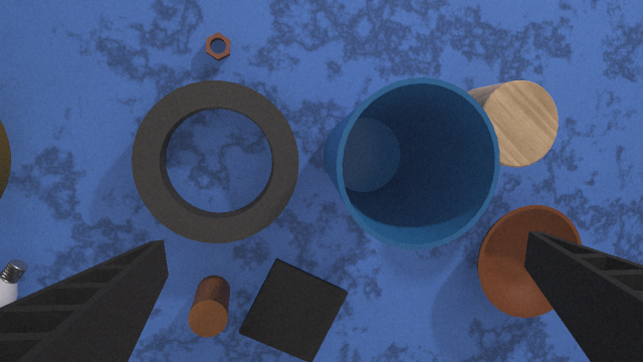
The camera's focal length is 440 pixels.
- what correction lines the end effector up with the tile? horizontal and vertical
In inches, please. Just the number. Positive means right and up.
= (-1.0, -5.6)
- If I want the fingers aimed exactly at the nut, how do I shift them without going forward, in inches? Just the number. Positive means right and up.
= (-3.2, 2.1)
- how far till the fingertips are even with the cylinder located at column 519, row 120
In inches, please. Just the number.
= 7.5
